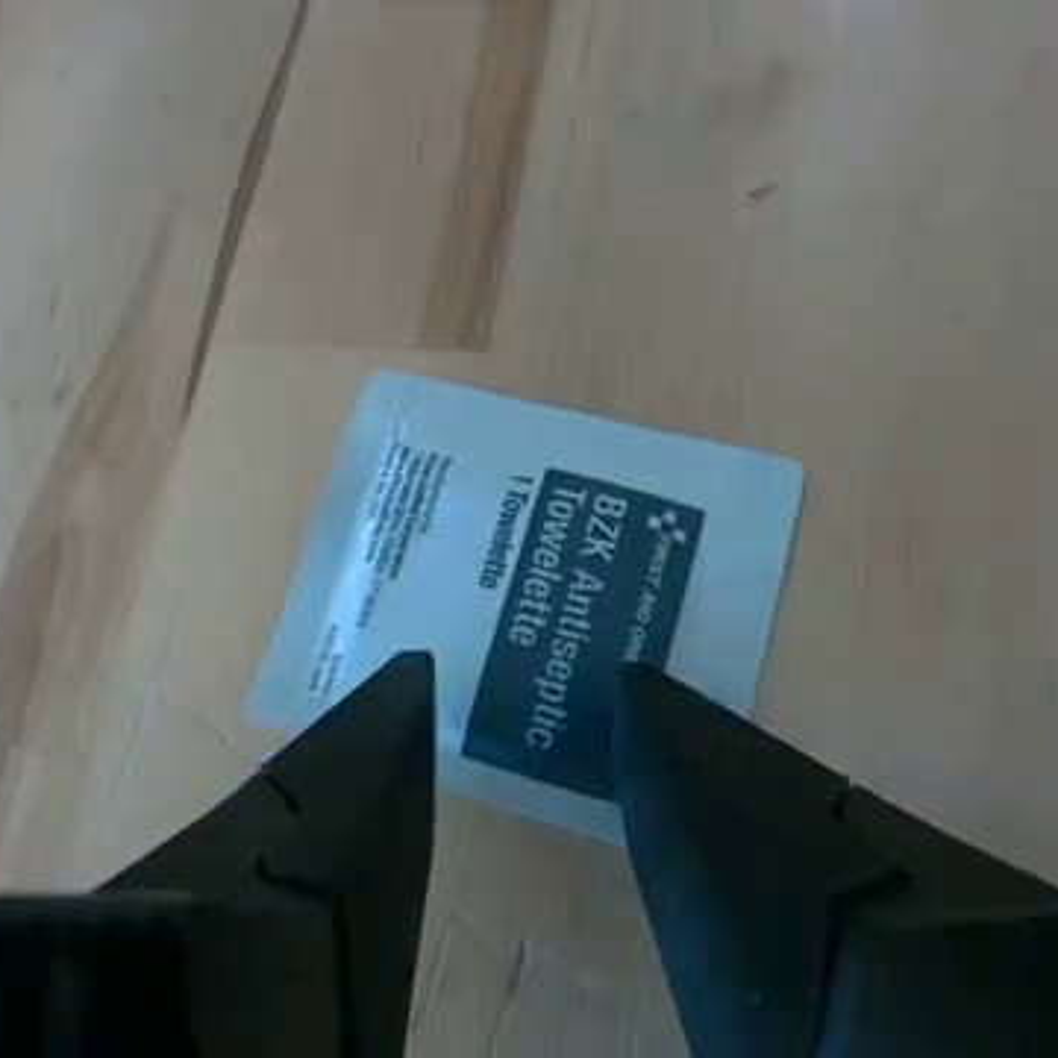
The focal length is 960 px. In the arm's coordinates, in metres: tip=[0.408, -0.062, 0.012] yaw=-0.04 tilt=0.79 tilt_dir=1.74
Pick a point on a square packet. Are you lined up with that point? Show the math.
Square packet: pixel (498, 771)
Where the gripper would land if lowered straight down: (526, 712)
Error right in the image ≈ -0.004 m
Error up in the image ≈ -0.007 m
Image right, in the arm's axes = (cos(yaw), sin(yaw)) = (cos(-0.04), sin(-0.04)) = (0.999, -0.040)
Image up, in the arm's axes = (-sin(yaw), cos(yaw)) = (0.040, 0.999)
Move = error right × image right + error up × image up = -0.004 × (0.999, -0.040) + (-0.007) × (0.040, 0.999) = (-0.004, -0.007) m
Goal = tip + move = (0.408, -0.062) + (-0.004, -0.007) = (0.404, -0.069) m
Length of the move = √((-0.004)² + (-0.007)²) = 0.008 m
Lined up (within 0.02 m)? 0.008 < 0.02, so yes
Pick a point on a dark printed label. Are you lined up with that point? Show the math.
Dark printed label: pixel (533, 601)
Where the gripper would land if lowered straight down: (526, 712)
Error right in the image ≈ 0.001 m
Error up in the image ≈ 0.014 m
Image right, in the arm's axes = (cos(yaw), sin(yaw)) = (cos(-0.04), sin(-0.04)) = (0.999, -0.040)
Image up, in the arm's axes = (-sin(yaw), cos(yaw)) = (0.040, 0.999)
Move = error right × image right + error up × image up = 0.001 × (0.999, -0.040) + 0.014 × (0.040, 0.999) = (0.002, 0.014) m
Goal = tip + move = (0.408, -0.062) + (0.002, 0.014) = (0.410, -0.048) m
Length of the move = √(0.002² + 0.014²) = 0.014 m
Lined up (within 0.02 m)? 0.014 < 0.02, so yes
